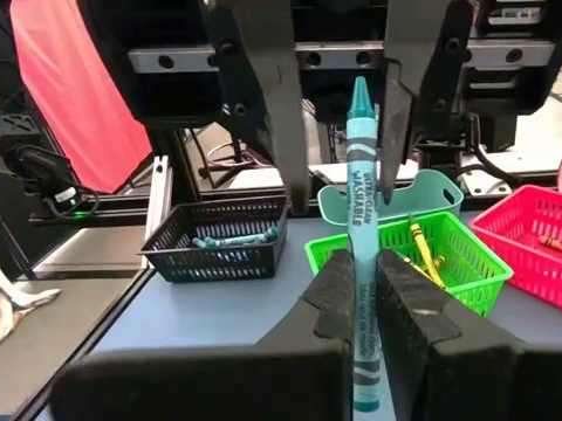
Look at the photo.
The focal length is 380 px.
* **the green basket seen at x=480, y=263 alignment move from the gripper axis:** 124 millimeters right / 108 millimeters down.
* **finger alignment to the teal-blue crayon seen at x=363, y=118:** 0 millimeters left / 42 millimeters up.
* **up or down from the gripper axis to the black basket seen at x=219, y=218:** Down.
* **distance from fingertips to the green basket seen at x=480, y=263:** 260 millimeters.
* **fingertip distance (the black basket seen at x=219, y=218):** 420 millimeters.
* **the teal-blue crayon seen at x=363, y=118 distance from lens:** 107 millimeters.
